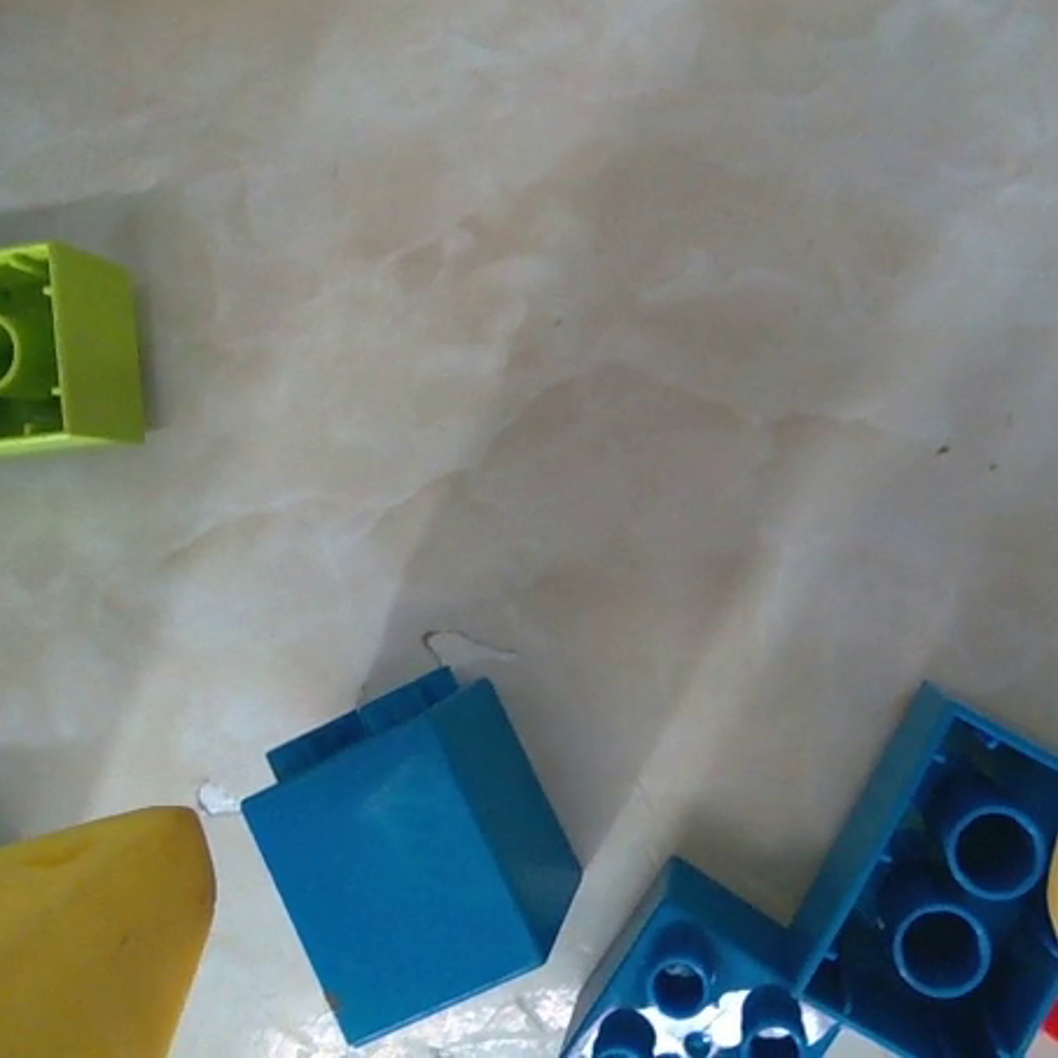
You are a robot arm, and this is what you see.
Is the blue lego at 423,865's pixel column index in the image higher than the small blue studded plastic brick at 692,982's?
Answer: No
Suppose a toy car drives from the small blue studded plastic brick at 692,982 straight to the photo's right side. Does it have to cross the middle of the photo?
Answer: No
